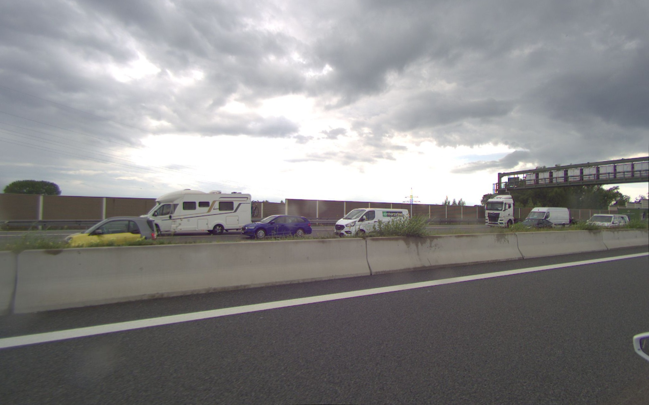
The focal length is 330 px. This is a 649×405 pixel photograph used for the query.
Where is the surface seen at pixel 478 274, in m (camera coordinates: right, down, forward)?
(3.40, 1.50, 7.49)

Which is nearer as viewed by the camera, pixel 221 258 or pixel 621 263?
pixel 221 258

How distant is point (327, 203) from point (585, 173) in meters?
35.8

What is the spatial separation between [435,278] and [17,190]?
129 ft

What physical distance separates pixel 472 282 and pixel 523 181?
173ft

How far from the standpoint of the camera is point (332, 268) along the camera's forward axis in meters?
7.03

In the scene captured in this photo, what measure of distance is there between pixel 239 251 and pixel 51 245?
109 inches

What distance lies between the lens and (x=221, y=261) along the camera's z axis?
5.94 metres

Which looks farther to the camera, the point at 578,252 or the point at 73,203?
the point at 73,203

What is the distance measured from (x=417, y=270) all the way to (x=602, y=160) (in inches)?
1954

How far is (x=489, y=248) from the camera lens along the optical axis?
994cm

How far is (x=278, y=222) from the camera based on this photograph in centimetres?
2122

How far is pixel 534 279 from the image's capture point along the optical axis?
7016 mm

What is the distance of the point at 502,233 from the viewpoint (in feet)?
34.2

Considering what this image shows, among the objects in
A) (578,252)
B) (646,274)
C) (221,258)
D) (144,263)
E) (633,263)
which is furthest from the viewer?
(578,252)

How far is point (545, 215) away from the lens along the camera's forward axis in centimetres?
3815

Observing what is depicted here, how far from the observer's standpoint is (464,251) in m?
9.29

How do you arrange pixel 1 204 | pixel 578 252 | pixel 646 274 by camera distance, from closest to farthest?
1. pixel 646 274
2. pixel 578 252
3. pixel 1 204

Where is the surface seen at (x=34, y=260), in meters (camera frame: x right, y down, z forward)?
(-4.12, 0.75, 4.69)

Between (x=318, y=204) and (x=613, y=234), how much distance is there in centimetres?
2798

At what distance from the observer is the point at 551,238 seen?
1182 cm

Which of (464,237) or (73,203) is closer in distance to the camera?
(464,237)

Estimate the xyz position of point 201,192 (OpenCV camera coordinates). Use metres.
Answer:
(-8.41, -0.79, 22.30)
